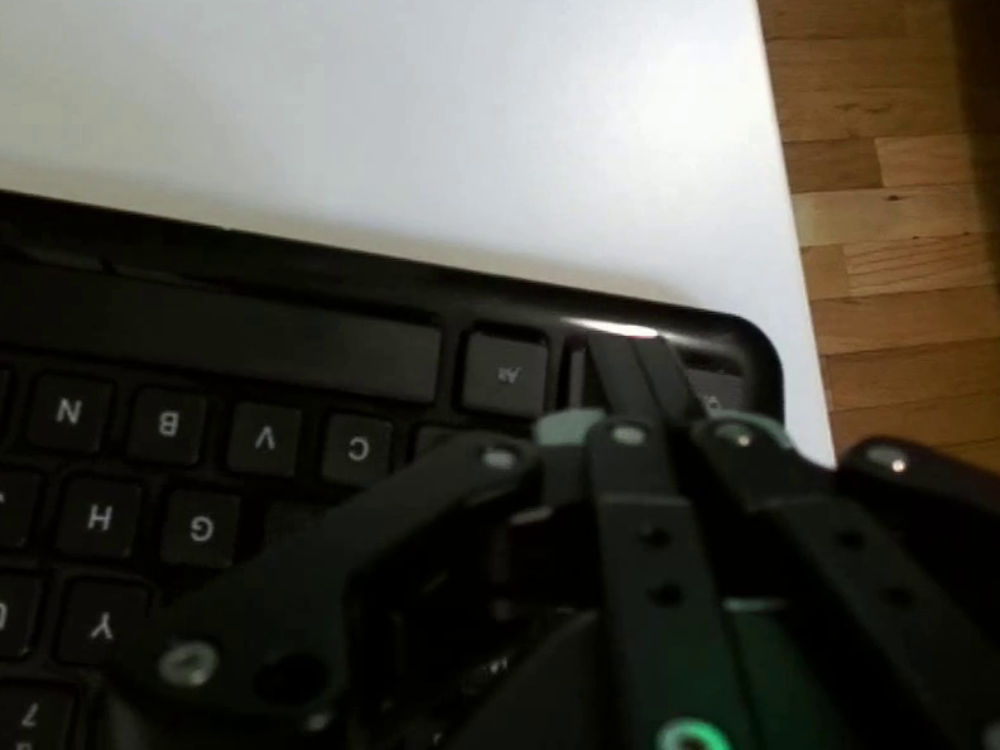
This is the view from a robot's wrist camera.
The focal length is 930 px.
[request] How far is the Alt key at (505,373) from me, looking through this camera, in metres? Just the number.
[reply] 0.203
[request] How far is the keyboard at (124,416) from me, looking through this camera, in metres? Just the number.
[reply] 0.186
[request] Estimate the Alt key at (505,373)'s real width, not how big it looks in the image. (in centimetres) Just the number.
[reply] 1.8
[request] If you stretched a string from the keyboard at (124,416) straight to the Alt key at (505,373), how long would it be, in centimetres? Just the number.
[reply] 8.0
